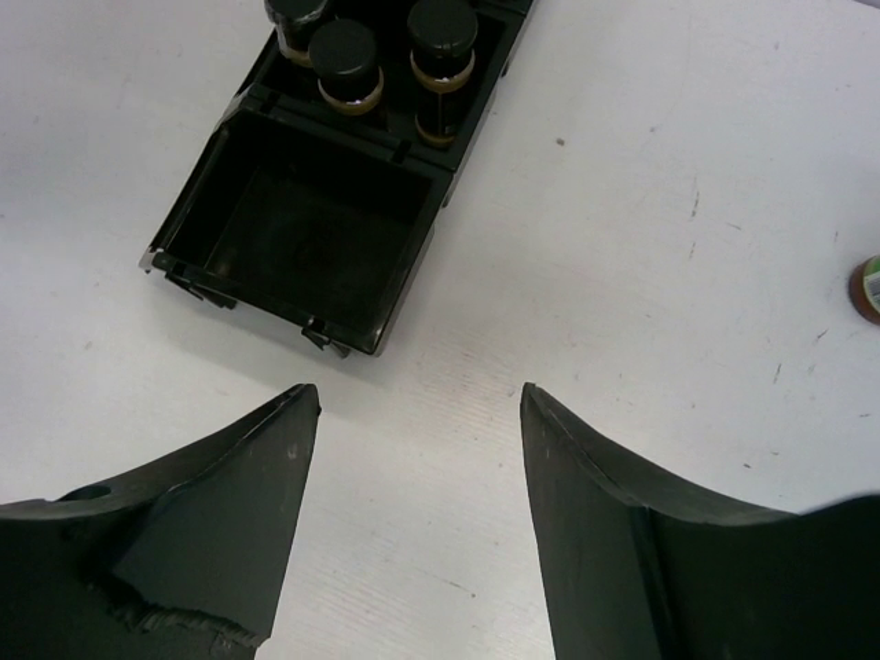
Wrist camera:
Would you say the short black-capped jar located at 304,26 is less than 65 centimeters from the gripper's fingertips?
yes

